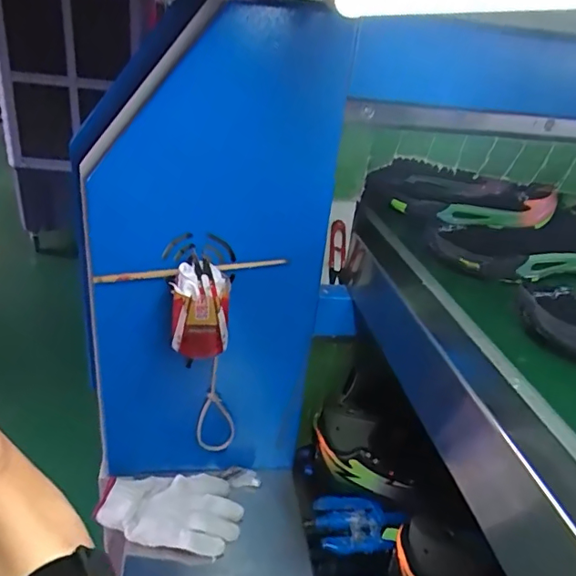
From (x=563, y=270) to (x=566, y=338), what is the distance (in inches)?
7.87

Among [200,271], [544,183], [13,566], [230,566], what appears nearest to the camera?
[13,566]

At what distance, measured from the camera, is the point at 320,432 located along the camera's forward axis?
2.629ft

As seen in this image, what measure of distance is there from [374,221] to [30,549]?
581 mm

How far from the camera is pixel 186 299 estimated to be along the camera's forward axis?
0.58 m

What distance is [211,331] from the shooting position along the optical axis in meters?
0.59

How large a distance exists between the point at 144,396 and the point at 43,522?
0.52 m

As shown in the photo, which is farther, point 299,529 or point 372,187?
point 372,187

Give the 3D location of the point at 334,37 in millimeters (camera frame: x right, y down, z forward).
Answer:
(41, -223, 459)

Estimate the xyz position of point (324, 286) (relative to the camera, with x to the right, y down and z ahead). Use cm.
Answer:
(4.9, -0.2, 68.9)

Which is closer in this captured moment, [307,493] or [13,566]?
[13,566]

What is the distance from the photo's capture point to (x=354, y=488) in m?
0.80

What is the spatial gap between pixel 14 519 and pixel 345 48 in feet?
1.47

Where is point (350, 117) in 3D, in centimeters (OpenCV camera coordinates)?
(7.5, -20.6, 62.2)

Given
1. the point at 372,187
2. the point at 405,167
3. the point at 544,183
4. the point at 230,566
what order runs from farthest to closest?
the point at 372,187
the point at 405,167
the point at 544,183
the point at 230,566

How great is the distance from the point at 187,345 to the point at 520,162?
487 millimetres

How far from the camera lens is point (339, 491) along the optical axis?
812mm

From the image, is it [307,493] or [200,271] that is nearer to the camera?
[200,271]

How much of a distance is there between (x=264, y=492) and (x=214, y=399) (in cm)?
16.8

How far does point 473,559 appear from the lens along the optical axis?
22.66 inches

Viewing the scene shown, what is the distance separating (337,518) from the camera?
758 mm

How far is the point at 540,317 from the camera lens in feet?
1.48

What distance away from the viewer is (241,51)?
0.61 m
